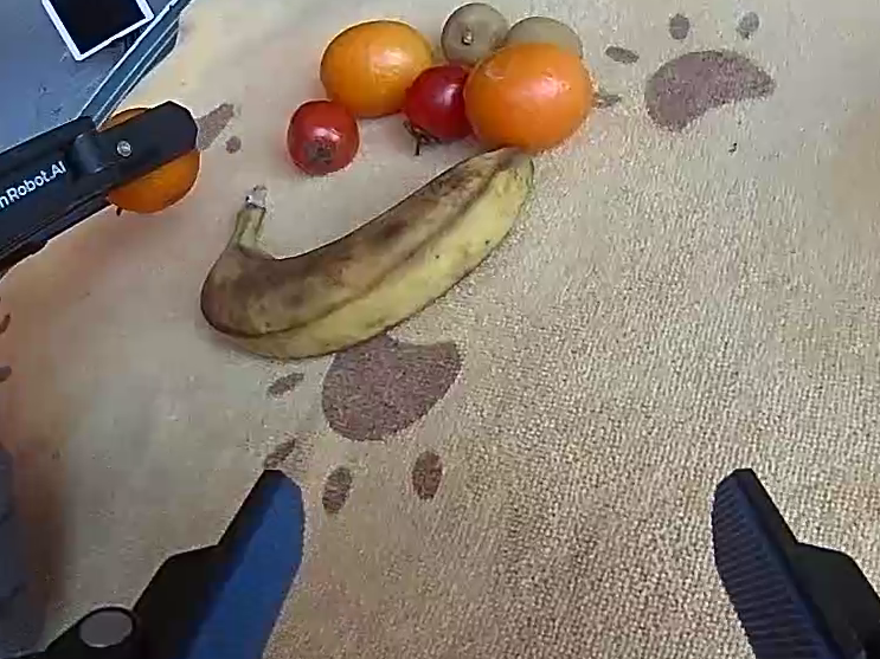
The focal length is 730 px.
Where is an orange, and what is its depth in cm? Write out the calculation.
Position in the image: (367, 69)
Opposite edges: (344, 104), (405, 24)
Apparent span = √((405 − 344)² + (104 − 24)²) = 101 px
Actual span ≈ 3.9 cm
Depth = focal length × actual span / apparent span = 730 × 3.9 / 101 = 28.2 cm
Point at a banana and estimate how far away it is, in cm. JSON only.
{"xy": [328, 298], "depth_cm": 20.1}
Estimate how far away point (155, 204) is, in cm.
22.9
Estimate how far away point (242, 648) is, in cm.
8.5
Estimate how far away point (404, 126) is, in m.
0.262
